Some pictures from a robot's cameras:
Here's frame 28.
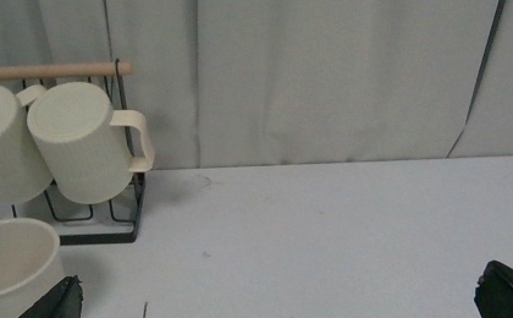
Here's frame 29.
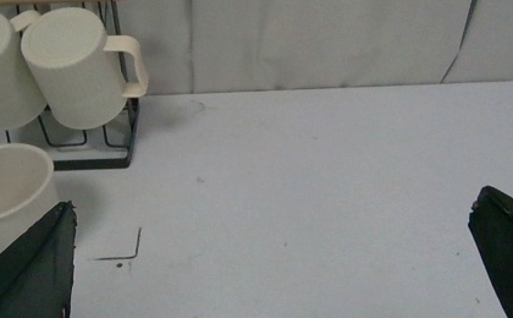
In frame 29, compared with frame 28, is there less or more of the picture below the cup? More.
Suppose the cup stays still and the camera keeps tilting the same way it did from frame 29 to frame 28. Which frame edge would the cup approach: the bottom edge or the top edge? The bottom edge.
